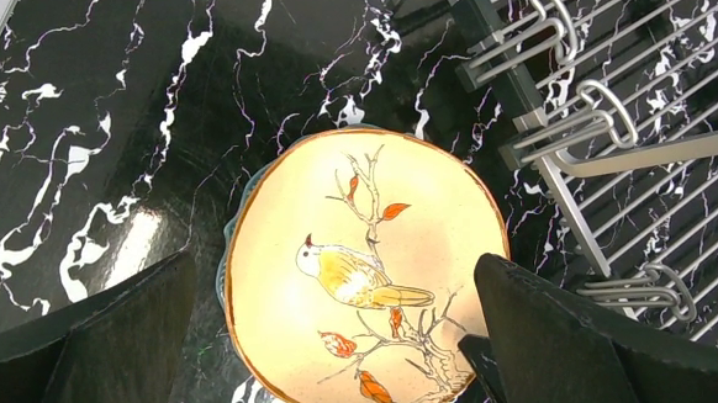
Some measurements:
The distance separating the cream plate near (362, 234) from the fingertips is 18.9 cm.
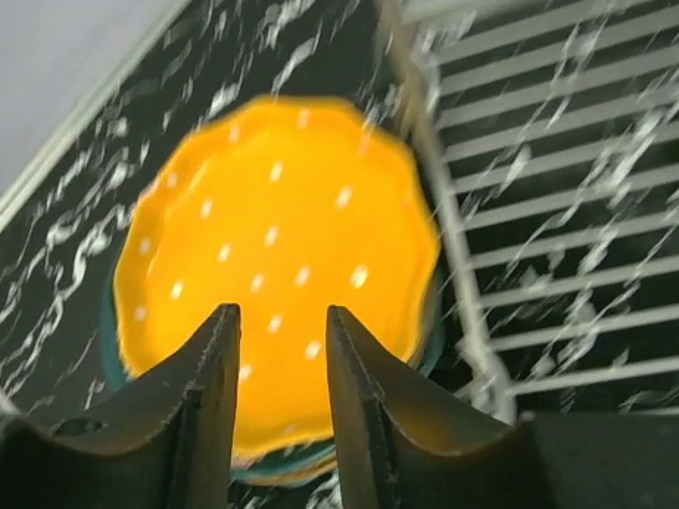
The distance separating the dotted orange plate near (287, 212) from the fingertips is 18.5 cm.
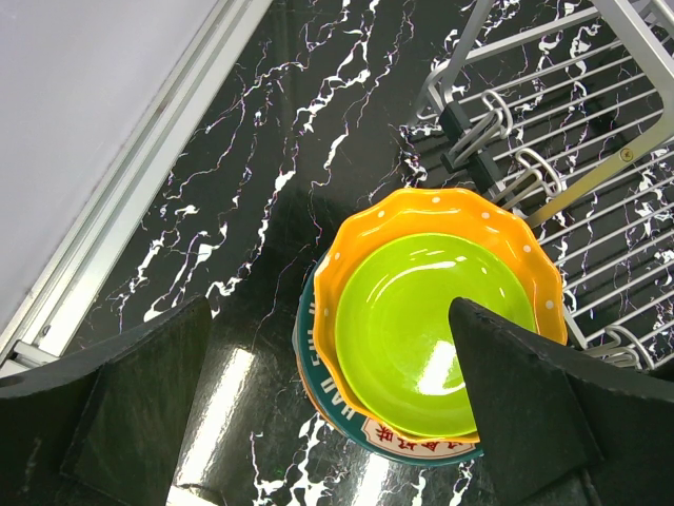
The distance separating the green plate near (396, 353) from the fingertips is 17.0 cm.
